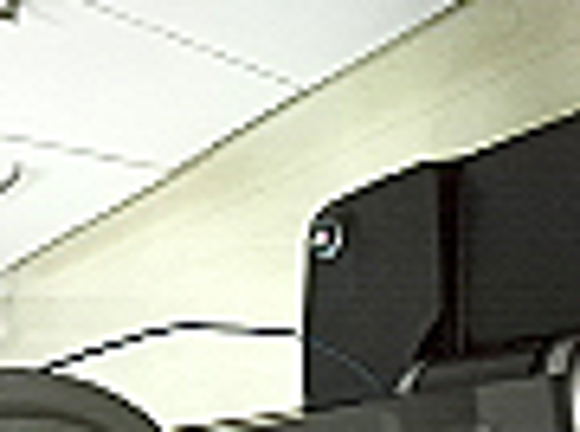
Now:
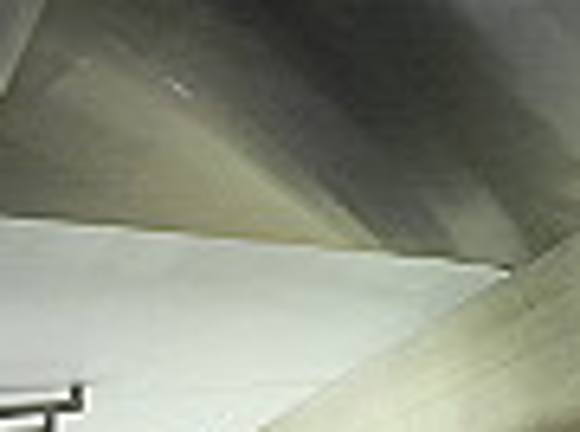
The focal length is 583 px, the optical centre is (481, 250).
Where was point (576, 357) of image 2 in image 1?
[558, 73]
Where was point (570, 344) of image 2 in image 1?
[554, 61]
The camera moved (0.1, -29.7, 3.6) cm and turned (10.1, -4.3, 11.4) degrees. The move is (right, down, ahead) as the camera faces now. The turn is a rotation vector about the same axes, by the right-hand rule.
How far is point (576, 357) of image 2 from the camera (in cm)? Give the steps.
Match in image 1: (558, 73)
Lens distortion: small
With the camera's turn undone = (558, 73) rotated by (-10.1, 4.3, -11.4) degrees = (573, 163)
Parallax in y = 163 - 357 = -194 px
Pixels from centre = 163 - 250 = -87 px
Depth = (focal length * move down - pixels from centre * move ahead) / parallax = (583 * (-29.7) - (-87) * 3.6) / (-194) = (-17315.1 - (-313.2)) / (-194) = -17001.9 / (-194) = 87.6 cm
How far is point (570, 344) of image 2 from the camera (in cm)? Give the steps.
Match in image 1: (554, 61)
Lens distortion: small
With the camera's turn undone = (554, 61) rotated by (-10.1, 4.3, -11.4) degrees = (567, 153)
Parallax in y = 153 - 344 = -191 px
Pixels from centre = 153 - 250 = -97 px
Depth = (focal length * move down - pixels from centre * move ahead) / parallax = (583 * (-29.7) - (-97) * 3.6) / (-191) = (-17315.1 - (-349.2)) / (-191) = -16965.9 / (-191) = 88.8 cm
